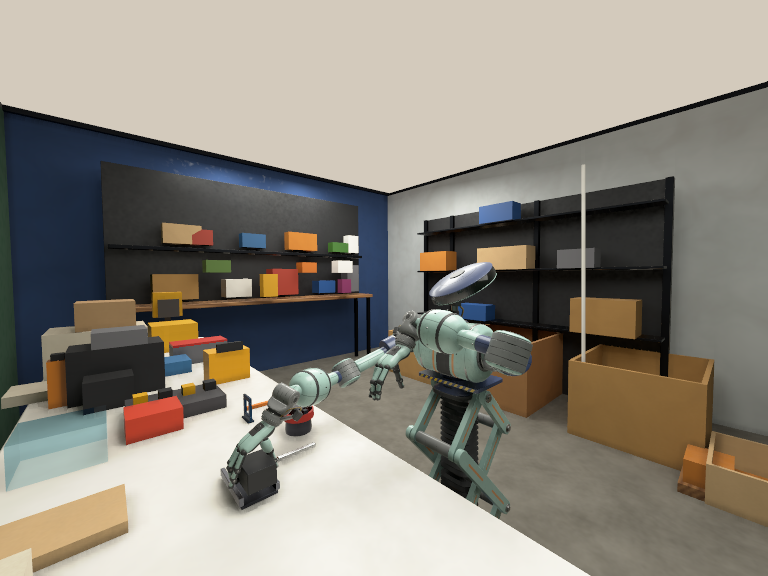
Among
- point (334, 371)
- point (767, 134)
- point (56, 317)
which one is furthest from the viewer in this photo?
point (56, 317)

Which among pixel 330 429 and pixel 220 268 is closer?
pixel 330 429

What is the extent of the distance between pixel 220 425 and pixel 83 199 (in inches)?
141.14

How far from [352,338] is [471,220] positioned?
2901mm

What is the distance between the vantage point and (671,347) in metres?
3.151

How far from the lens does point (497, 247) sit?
3931mm

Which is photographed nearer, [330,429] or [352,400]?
[330,429]

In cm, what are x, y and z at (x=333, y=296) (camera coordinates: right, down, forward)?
(-74.9, 12.6, 466.1)

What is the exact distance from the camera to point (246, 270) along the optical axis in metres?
4.210

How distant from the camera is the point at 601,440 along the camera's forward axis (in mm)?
2593

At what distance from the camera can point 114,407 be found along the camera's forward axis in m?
1.467

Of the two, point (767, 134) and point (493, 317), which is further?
point (493, 317)

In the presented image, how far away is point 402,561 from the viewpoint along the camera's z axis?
67.4cm

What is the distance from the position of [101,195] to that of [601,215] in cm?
541.5

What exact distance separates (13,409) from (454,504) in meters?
4.187

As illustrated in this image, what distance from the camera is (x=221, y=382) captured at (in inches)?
70.77

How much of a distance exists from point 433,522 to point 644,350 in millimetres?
3367

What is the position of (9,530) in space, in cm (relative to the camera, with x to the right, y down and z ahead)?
(-86.5, 56.0, 72.6)

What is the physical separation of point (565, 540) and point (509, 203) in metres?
3.225

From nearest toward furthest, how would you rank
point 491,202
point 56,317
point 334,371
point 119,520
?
point 119,520, point 334,371, point 56,317, point 491,202

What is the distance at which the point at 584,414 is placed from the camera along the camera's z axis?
105.52 inches

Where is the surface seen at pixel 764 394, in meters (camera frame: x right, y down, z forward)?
(3.285, 0.920, 2.713)

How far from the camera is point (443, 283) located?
4.087 ft
